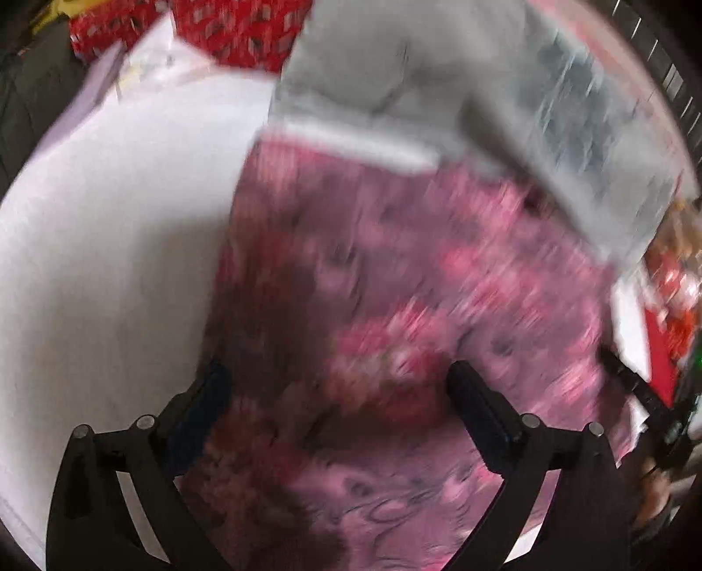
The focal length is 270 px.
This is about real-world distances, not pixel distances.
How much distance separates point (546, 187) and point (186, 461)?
0.312 m

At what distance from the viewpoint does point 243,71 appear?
27.3 centimetres

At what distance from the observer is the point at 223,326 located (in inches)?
4.65

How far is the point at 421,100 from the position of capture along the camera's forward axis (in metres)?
0.185

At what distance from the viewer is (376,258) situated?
14.0 cm

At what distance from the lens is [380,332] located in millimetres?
122

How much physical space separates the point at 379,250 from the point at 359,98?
15.9cm

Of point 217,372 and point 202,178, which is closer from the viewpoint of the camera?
point 217,372

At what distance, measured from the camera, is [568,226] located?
21.1 cm

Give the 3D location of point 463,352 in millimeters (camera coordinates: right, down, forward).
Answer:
(63, 32, 127)

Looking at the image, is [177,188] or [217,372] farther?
[177,188]

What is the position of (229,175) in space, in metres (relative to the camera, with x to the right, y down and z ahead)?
(-0.079, -0.080, 0.166)

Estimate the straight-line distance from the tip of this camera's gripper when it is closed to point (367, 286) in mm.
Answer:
39

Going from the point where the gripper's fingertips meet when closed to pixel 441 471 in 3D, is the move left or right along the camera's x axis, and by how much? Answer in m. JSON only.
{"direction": "right", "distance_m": 0.046}

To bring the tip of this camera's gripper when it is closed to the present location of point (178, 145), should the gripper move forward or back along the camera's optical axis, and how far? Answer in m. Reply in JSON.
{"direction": "forward", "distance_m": 0.044}

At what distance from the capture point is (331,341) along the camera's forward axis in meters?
0.118

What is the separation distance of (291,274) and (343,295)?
27 millimetres

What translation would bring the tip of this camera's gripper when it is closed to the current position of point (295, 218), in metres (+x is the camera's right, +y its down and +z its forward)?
(-0.025, -0.074, 0.014)

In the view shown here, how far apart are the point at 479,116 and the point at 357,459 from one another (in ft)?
0.852

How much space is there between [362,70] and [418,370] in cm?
23.4

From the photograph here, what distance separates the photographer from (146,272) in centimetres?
12.0

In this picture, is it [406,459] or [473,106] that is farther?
[473,106]

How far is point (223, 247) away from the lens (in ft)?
0.448

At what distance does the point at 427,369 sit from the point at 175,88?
1.327ft

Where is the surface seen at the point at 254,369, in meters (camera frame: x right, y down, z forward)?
(-0.038, 0.034, 0.110)
